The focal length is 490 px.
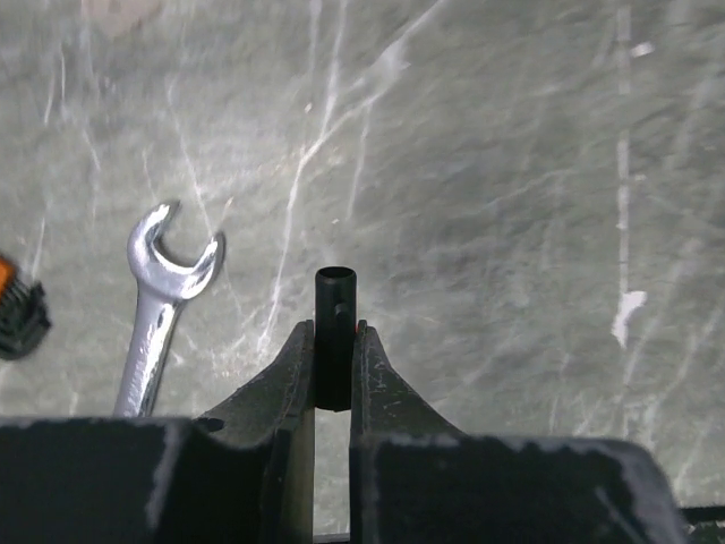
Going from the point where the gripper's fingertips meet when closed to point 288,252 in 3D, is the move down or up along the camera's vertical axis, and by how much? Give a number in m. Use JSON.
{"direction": "up", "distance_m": 0.029}

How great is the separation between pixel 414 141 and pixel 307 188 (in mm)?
59

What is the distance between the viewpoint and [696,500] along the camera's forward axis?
283mm

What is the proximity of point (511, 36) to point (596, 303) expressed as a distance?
143 millimetres

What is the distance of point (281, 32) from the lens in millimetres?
237

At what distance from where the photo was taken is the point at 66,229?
0.847ft

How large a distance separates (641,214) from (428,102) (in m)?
0.124

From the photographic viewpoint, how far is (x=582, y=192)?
24.9cm

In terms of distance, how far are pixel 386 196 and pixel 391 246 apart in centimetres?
2.6

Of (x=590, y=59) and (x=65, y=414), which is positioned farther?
(x=65, y=414)

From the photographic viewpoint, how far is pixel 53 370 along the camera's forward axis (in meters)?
0.274

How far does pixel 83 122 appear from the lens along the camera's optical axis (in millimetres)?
247

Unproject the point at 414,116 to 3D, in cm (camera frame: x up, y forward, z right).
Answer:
(7.8, 24.4, 2.6)

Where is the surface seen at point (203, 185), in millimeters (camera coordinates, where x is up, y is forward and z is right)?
(45, 252, -82)

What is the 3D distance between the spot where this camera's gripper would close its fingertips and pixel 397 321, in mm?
118

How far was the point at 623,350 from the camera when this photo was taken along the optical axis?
265 millimetres

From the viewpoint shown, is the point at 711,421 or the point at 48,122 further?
the point at 711,421

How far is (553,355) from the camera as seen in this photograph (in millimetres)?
267

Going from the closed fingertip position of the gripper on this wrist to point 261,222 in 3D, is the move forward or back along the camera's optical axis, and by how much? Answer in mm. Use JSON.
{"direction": "forward", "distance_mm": 106}

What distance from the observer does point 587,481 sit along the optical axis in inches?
1.32

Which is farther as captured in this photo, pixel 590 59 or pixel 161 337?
pixel 161 337

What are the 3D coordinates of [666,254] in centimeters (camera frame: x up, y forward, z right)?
(0.9, 25.5, 16.0)

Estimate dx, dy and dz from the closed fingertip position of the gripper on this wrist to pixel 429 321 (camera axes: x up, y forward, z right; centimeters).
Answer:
(-0.8, 11.5, 4.3)

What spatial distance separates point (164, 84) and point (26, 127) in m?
0.076

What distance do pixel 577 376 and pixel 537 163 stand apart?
0.119 meters
